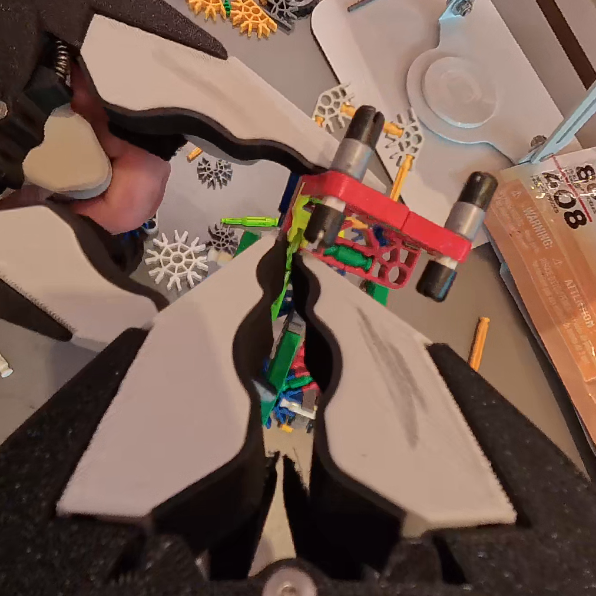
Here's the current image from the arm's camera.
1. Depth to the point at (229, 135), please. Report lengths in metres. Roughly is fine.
0.14 m
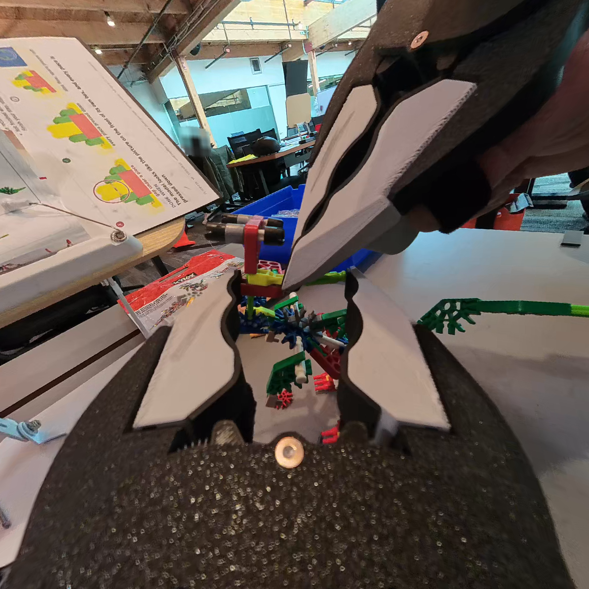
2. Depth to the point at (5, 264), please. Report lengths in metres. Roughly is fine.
0.18 m
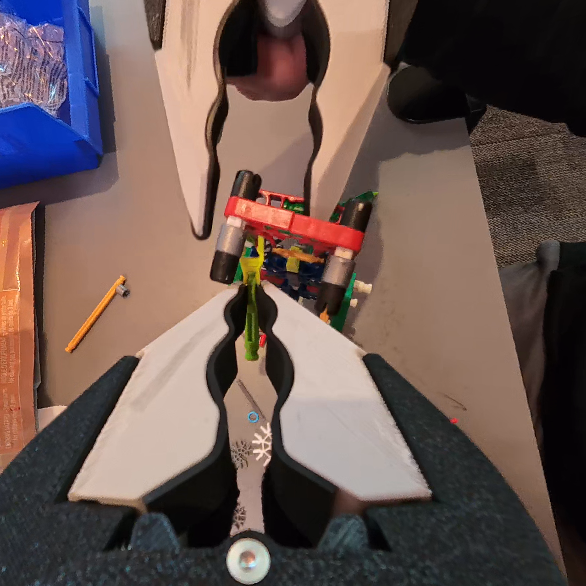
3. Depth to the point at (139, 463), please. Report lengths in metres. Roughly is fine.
0.06 m
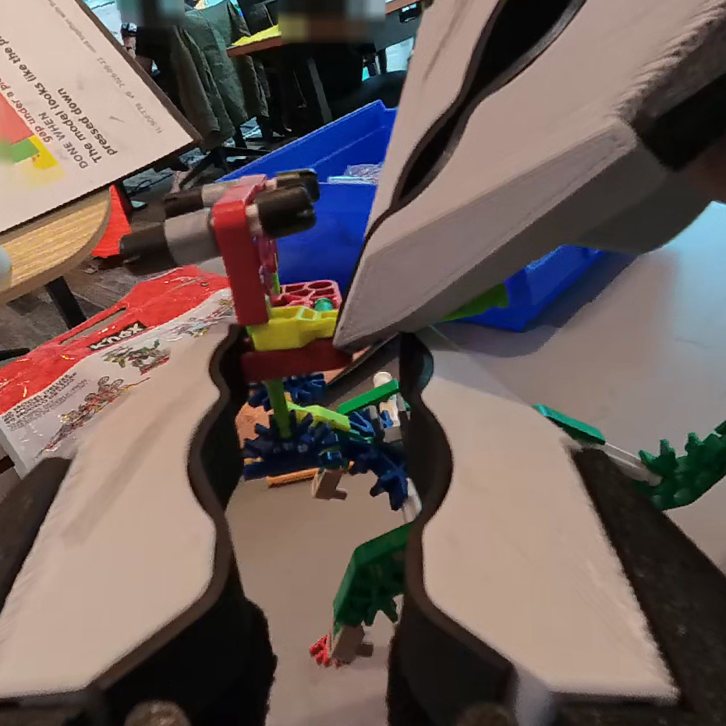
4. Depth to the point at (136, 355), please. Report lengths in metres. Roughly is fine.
0.51 m
